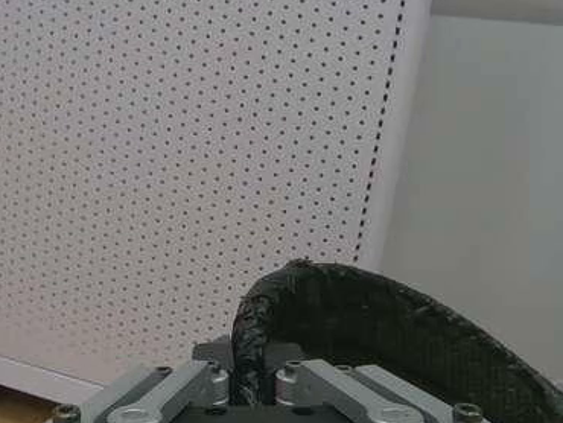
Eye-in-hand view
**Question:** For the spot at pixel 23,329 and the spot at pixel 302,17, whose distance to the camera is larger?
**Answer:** spot at pixel 23,329

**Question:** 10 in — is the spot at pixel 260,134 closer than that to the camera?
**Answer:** no

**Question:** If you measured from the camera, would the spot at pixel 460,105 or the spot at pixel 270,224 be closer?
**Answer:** spot at pixel 270,224

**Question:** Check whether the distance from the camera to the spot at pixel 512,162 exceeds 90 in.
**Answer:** no

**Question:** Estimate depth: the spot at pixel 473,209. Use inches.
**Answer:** 44.7

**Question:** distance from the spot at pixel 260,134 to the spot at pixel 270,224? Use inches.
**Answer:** 4.1

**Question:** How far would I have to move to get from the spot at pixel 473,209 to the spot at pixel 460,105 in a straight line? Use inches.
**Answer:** 7.4

